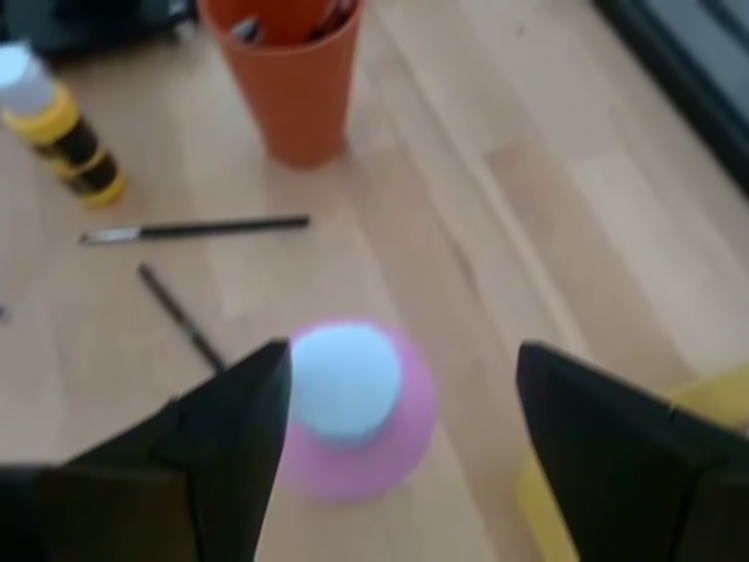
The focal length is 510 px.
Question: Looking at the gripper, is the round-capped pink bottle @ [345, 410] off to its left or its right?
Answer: I'm going with left.

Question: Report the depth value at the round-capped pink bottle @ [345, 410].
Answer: Looks like 4.4 inches.

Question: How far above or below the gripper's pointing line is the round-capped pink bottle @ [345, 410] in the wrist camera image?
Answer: 0.4 inches down.

